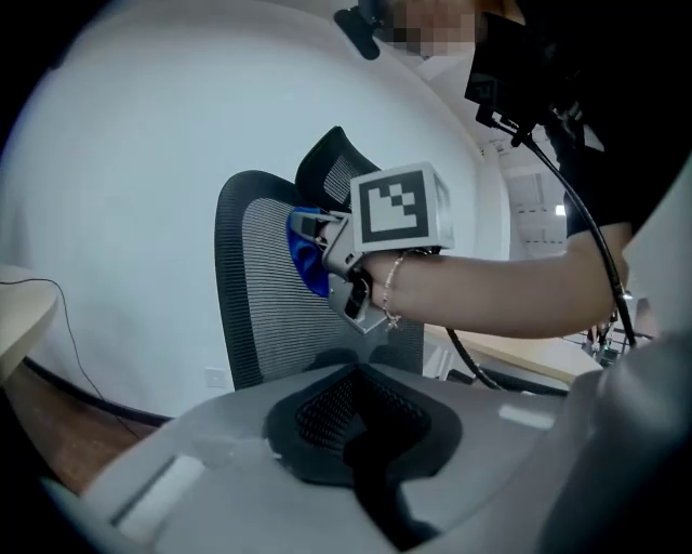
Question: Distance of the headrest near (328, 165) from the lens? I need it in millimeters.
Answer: 243 millimeters.

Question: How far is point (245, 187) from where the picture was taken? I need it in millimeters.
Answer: 193 millimeters.

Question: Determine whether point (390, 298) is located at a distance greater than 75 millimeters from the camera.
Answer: Yes.

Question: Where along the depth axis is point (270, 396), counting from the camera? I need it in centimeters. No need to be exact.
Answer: 6 centimeters.

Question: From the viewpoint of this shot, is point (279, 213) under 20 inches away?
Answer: Yes.

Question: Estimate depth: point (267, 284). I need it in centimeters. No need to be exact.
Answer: 21 centimeters.

